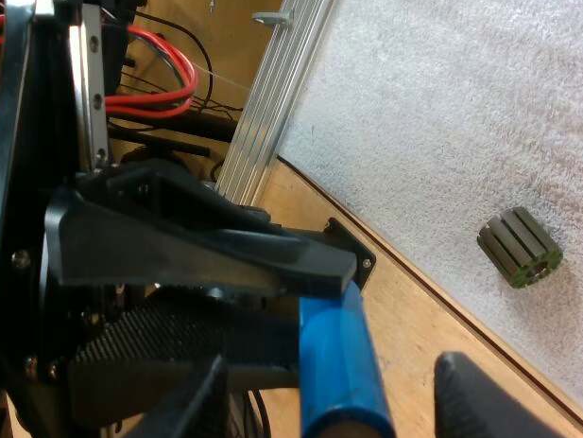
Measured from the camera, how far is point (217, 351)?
0.160 meters

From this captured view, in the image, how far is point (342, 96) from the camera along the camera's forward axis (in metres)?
0.591

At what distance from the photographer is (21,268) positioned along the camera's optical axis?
0.521 ft

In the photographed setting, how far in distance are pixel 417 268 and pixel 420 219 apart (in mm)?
42

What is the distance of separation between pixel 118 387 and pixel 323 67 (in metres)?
0.513

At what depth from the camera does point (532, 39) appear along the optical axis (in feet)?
1.391

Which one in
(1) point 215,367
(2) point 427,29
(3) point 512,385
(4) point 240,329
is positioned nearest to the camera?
(1) point 215,367

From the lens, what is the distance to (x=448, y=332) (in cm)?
45.5

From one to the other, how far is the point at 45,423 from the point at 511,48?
403 mm

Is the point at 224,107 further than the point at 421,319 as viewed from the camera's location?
Yes

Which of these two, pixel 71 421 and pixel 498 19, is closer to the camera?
pixel 71 421

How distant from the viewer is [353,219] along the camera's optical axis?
0.559 meters

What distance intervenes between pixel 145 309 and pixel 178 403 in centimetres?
9.1

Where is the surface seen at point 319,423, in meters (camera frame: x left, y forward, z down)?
(-0.005, 0.109, 0.039)

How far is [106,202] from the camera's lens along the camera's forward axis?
14.9cm

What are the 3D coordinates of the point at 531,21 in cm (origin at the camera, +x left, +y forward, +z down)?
(-17.7, 42.7, -14.5)

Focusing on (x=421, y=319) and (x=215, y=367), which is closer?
(x=215, y=367)

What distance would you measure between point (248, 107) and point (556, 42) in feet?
1.253

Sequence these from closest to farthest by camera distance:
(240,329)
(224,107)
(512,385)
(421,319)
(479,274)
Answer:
(240,329) < (512,385) < (479,274) < (421,319) < (224,107)

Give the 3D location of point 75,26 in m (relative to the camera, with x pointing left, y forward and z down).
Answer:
(0.058, 0.158, -0.051)

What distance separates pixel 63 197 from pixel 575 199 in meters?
0.342

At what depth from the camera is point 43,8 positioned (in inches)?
6.05

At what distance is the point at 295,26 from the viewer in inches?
25.36
